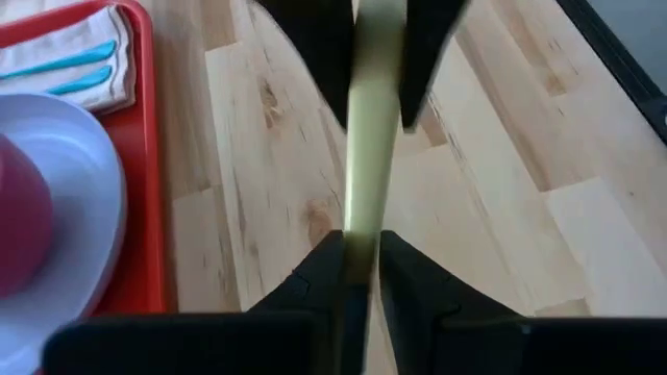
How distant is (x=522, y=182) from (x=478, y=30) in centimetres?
14.4

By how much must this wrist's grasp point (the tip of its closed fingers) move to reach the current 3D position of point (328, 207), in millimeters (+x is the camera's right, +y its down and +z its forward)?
(-15, -7, 138)

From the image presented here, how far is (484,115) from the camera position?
0.259m

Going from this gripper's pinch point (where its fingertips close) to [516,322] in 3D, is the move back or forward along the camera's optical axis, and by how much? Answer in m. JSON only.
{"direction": "back", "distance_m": 0.071}

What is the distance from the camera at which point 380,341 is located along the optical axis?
210mm

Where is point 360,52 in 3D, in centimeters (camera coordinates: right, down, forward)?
(0.7, -4.1, 10.0)

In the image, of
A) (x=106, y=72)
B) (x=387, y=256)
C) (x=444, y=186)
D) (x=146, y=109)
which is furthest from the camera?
(x=106, y=72)

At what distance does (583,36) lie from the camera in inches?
10.84

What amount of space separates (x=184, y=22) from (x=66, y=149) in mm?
167

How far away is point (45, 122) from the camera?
0.938 feet

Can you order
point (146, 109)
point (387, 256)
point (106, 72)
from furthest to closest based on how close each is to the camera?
point (106, 72), point (146, 109), point (387, 256)

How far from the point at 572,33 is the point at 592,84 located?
0.171 feet

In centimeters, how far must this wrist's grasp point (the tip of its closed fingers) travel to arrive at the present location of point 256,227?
15.5

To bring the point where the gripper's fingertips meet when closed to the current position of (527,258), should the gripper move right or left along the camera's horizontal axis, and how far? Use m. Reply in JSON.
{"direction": "right", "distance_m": 0.114}

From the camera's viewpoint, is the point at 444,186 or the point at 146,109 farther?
the point at 146,109

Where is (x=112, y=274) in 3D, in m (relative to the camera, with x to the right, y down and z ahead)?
(-0.149, 0.056, 0.224)

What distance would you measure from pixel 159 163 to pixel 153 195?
1.26 inches

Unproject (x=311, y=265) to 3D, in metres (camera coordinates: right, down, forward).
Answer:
(-0.006, 0.018, 0.080)

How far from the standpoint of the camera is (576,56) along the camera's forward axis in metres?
0.268

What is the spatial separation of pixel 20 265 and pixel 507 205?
1.027 feet

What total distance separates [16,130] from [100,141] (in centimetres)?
11.0

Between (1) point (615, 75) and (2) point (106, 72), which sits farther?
(2) point (106, 72)

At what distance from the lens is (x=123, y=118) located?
0.299 meters

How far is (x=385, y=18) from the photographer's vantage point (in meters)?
0.089

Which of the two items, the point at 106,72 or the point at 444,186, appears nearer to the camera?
the point at 444,186

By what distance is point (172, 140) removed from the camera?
288 mm

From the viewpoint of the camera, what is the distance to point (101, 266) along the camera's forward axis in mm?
213
